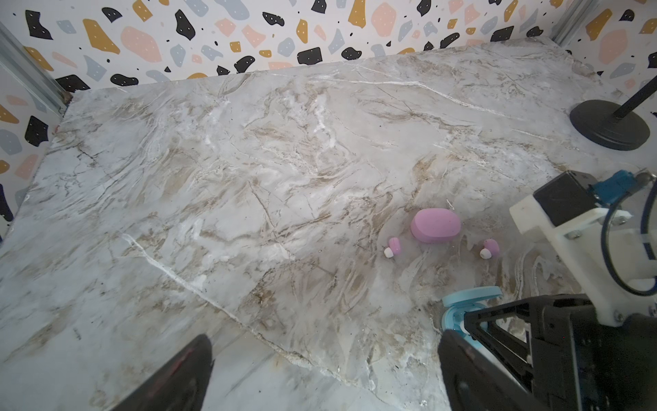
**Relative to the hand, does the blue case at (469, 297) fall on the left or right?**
right

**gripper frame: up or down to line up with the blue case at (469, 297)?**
down

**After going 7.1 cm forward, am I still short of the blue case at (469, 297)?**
yes

